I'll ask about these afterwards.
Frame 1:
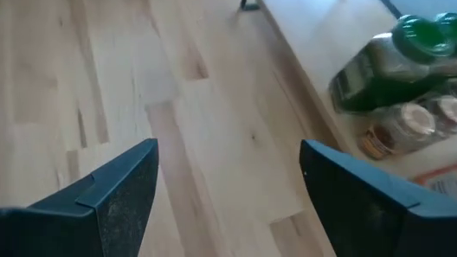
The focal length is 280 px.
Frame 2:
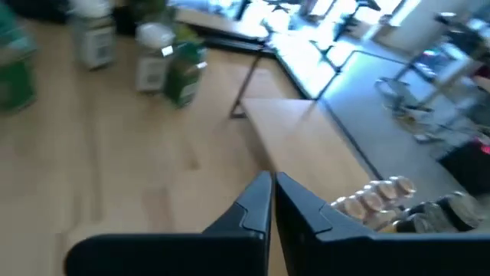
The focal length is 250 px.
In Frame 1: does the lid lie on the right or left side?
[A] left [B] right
[B]
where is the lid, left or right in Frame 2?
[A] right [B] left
[B]
